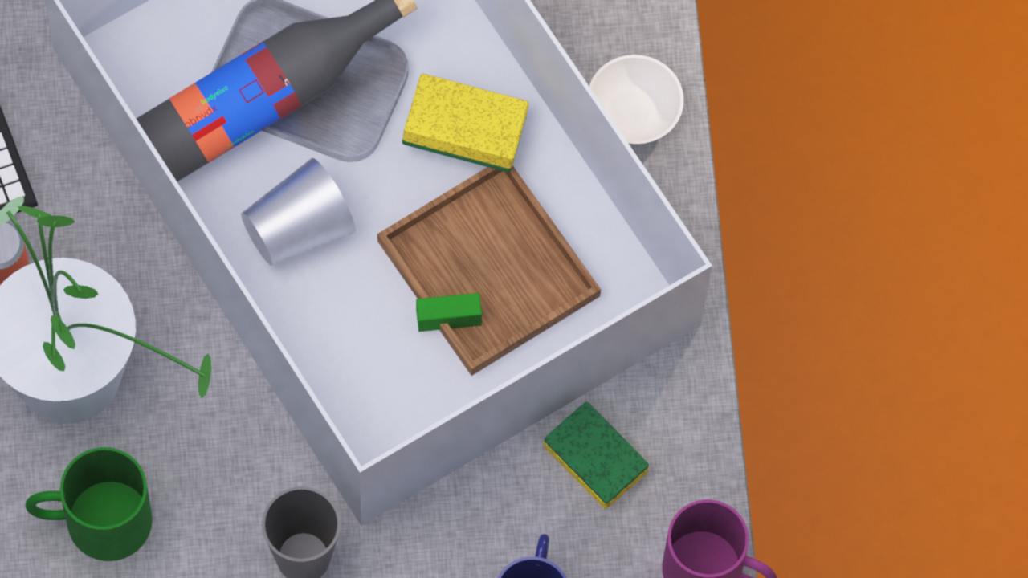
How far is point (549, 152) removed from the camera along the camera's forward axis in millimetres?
4592

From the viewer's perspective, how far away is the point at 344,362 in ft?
14.787

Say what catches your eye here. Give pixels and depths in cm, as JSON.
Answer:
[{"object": "cup", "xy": [301, 531], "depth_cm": 443.9}, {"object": "bottle", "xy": [261, 86], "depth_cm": 450.9}]

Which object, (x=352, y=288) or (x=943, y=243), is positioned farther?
(x=943, y=243)

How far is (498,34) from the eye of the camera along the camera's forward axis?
4.636 metres

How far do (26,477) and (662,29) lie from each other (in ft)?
2.631

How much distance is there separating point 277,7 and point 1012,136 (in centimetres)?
113.8

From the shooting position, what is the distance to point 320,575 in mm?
4426

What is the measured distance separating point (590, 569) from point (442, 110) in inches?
19.38

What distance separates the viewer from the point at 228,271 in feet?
14.328

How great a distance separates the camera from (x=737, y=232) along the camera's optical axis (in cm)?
534.8

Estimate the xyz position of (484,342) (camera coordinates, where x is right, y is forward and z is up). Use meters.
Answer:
(-0.029, 4.515, -0.053)

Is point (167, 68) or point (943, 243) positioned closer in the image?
point (167, 68)

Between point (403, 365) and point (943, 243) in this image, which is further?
point (943, 243)

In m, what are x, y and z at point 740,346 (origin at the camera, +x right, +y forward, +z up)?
(0.266, 5.298, -0.067)

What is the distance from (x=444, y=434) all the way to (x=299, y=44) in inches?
17.52

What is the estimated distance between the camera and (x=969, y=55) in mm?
5435

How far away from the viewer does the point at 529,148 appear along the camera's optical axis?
4.593 m
